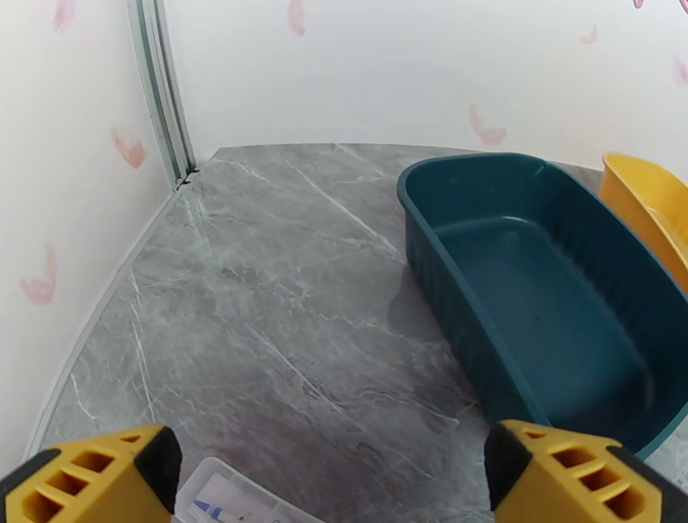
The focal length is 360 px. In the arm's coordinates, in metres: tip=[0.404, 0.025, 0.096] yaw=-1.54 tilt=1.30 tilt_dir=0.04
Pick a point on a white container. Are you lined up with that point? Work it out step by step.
White container: pixel (216, 495)
Where the gripper would land if it went straight down: (346, 501)
Gap right in the picture: about -0.063 m
Gap up in the picture: about -0.003 m
Picture right, in the arm's axes = (cos(yaw), sin(yaw)) = (cos(-1.54), sin(-1.54)) = (0.031, -1.000)
Picture up, in the arm's axes = (-sin(yaw), cos(yaw)) = (1.000, 0.031)
Move = gap right * picture right + gap up * picture up = -0.063 * (0.031, -1.000) + (-0.003) * (1.000, 0.031) = (-0.005, 0.063) m
New position = tip + move = (0.404, 0.025) + (-0.005, 0.063) = (0.399, 0.088) m
Distance to move = sqrt((-0.005)^2 + 0.063^2) = 0.063 m
Lined up (within 0.02 m)? 0.063 >= 0.02, so no
